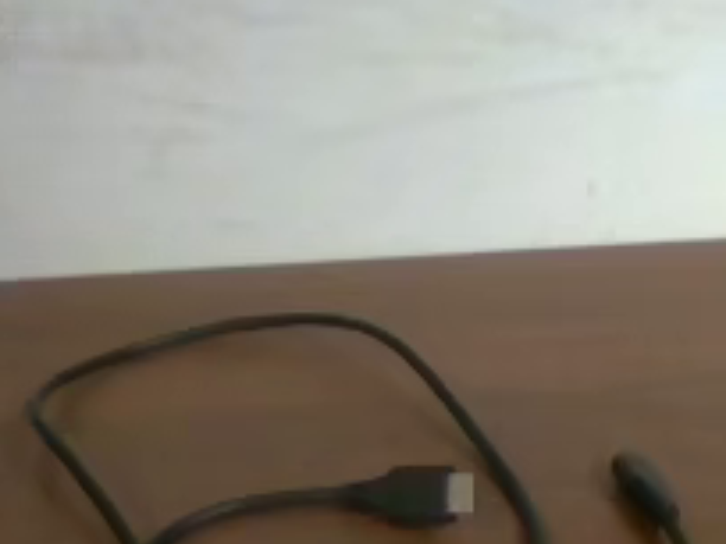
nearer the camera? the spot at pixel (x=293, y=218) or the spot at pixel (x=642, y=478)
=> The spot at pixel (x=642, y=478)
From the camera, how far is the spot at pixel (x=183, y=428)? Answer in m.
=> 0.493 m
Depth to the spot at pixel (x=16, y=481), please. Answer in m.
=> 0.464 m
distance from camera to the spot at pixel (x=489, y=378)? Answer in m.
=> 0.514 m
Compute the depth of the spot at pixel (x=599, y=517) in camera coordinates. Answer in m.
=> 0.412 m
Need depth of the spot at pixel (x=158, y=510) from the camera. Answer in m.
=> 0.438 m
